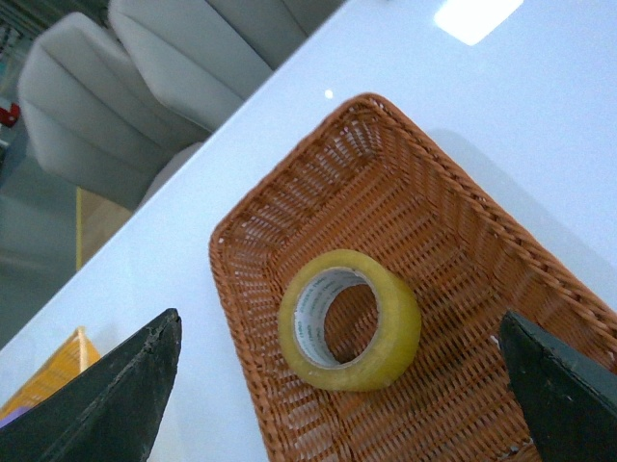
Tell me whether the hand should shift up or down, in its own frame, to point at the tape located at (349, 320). Down.
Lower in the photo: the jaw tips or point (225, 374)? Point (225, 374).
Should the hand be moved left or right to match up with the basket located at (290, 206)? Left.
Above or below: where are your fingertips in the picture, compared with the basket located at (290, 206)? Below.
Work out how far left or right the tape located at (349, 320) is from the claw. Right 1.2 in.
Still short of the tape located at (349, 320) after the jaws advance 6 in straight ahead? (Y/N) Y.
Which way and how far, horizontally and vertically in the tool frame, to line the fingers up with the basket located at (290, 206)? Left 1.1 in; down 4.5 in.
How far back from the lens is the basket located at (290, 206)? Roughly 16.6 in.
